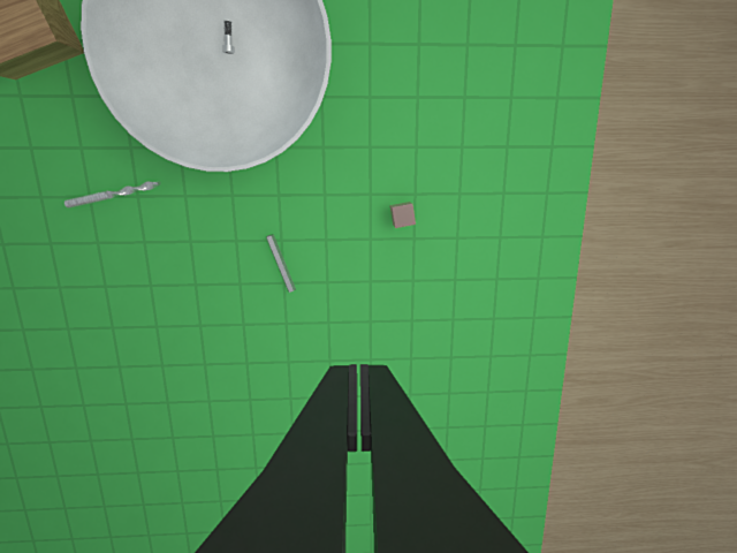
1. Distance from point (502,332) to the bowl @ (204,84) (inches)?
Around 13.4 inches.
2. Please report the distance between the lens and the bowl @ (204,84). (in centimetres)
Around 33.9 centimetres.
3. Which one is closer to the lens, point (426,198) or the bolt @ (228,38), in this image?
The bolt @ (228,38).
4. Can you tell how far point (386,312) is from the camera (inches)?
Around 15.9 inches.
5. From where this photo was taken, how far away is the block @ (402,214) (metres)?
Around 0.361 metres.
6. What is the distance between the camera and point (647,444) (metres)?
Around 1.595 metres.
